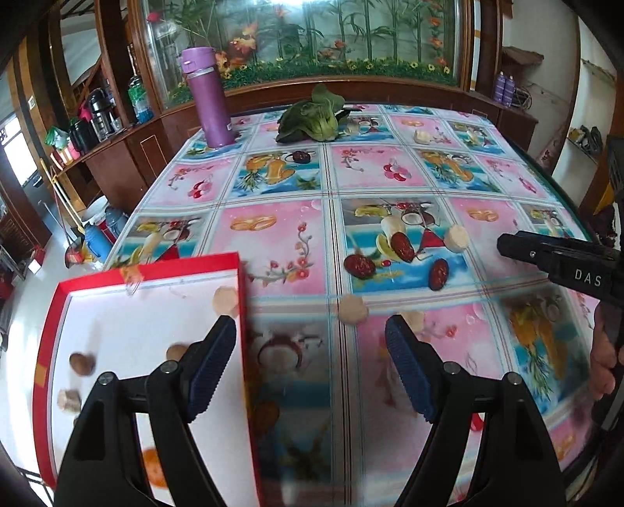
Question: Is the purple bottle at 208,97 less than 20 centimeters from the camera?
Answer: nope

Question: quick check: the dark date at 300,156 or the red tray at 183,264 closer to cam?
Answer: The closer one is the red tray.

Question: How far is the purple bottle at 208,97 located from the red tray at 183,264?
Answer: Approximately 35.1 centimeters.

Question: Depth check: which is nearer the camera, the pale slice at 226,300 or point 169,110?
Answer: It's the pale slice at 226,300.

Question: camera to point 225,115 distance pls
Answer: 39.9 centimeters or so.

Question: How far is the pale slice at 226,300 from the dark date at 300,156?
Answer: roughly 25.1 centimeters

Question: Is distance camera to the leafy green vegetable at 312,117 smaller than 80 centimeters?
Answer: yep

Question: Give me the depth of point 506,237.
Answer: Estimated at 15.0 centimeters.

